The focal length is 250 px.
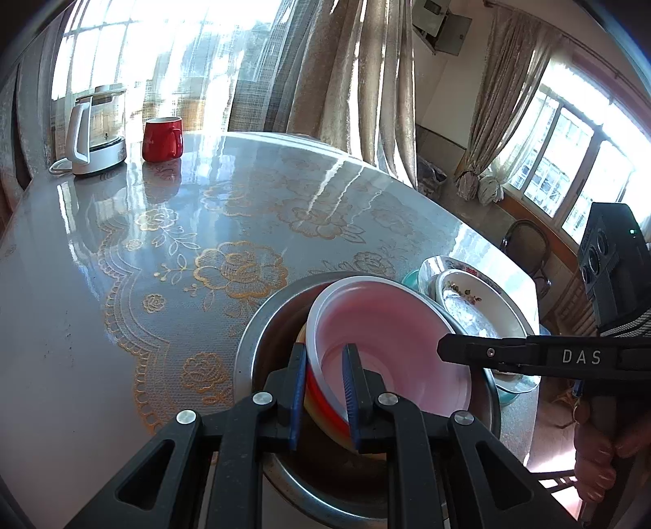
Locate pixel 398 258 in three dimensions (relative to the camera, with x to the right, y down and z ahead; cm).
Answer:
(10.4, -3.5, 33.7)

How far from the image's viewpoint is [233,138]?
597 millimetres

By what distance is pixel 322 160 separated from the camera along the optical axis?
0.62 metres

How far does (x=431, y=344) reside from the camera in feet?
0.55

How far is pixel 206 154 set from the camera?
1.489ft

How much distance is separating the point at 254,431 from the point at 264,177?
0.44 m

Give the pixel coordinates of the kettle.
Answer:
[95, 130]

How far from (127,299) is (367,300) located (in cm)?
19.9

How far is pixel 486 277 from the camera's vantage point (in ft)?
0.99

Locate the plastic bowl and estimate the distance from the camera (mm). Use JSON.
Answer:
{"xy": [391, 346], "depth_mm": 184}

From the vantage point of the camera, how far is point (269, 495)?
0.10 meters

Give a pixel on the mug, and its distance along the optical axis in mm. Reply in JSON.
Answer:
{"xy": [162, 139], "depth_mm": 337}

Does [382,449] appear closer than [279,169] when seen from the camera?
Yes

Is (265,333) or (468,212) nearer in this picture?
(265,333)

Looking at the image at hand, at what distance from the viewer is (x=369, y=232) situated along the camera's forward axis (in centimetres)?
37.0

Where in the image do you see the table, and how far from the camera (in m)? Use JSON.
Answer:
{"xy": [121, 265], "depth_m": 0.186}

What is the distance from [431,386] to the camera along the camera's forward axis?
15.5 cm

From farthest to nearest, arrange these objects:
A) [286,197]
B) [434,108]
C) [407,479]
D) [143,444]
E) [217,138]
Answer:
[434,108] → [217,138] → [286,197] → [143,444] → [407,479]

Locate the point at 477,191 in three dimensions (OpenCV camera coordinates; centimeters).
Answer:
(132.8, -78.9, 174.9)

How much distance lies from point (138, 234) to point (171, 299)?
11.4 cm

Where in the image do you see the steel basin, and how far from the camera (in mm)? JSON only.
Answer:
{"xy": [260, 326], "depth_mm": 131}

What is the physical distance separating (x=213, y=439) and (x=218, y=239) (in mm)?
232
